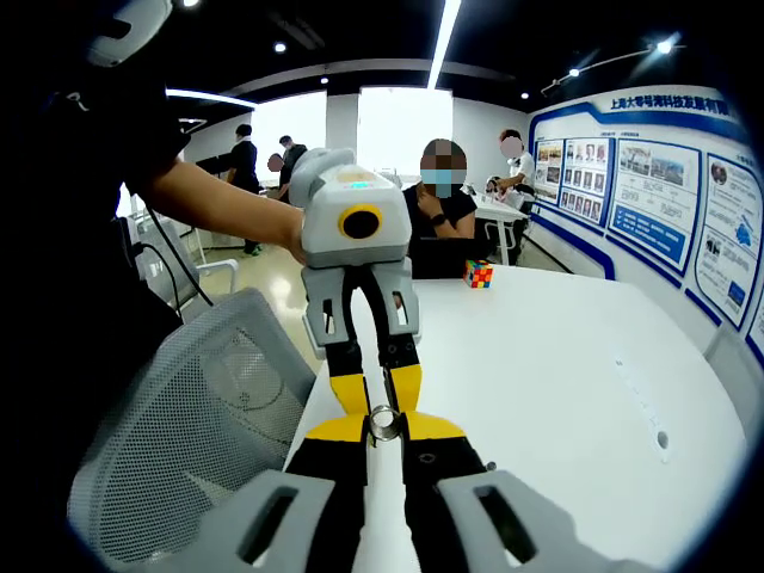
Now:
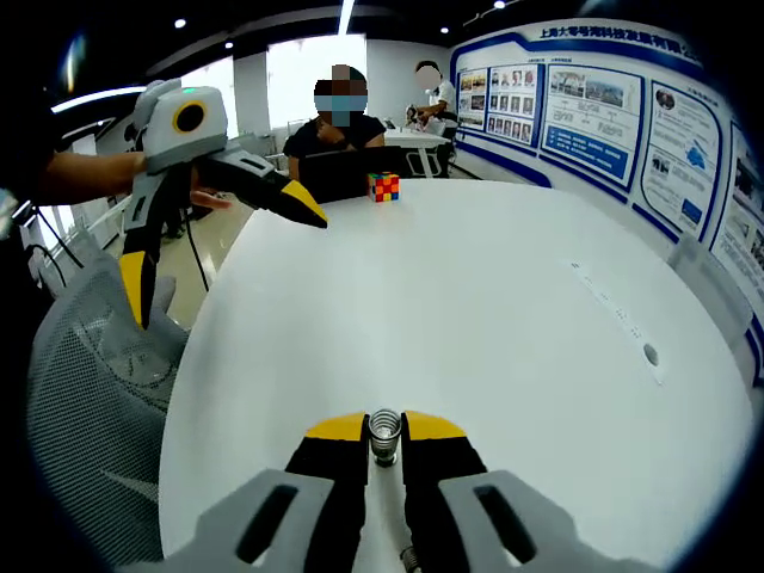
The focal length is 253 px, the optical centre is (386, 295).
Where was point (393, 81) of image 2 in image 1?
[475, 143]
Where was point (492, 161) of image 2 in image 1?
[563, 238]
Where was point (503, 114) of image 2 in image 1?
[576, 189]
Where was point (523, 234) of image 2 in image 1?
[584, 332]
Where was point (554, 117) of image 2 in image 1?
[622, 196]
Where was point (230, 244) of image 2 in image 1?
hidden
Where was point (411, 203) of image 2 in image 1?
[499, 291]
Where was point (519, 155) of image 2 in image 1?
[588, 234]
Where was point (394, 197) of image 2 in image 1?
[486, 285]
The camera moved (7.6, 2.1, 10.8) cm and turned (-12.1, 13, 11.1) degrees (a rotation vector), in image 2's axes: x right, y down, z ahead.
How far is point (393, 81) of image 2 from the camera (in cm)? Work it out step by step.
Same point in image 1: (475, 143)
Lens distortion: too large to triangulate
Depth by eye ~ 317.8 cm
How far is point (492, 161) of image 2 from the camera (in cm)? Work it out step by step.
Same point in image 1: (563, 238)
Lens distortion: too large to triangulate
Depth by eye ~ 289.9 cm
